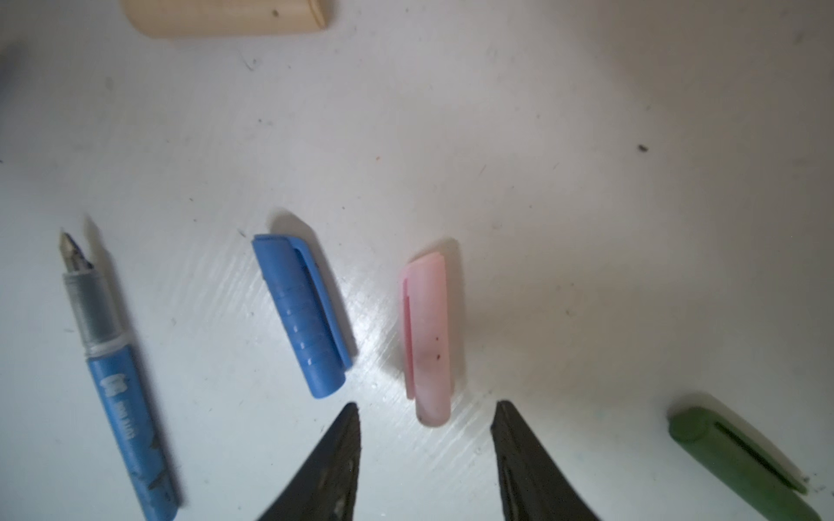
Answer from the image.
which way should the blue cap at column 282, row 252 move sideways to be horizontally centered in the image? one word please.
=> right
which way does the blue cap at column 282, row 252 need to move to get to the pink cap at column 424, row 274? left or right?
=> right
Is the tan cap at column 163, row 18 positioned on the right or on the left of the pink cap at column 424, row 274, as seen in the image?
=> left
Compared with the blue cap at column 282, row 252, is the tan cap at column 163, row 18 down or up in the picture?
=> up
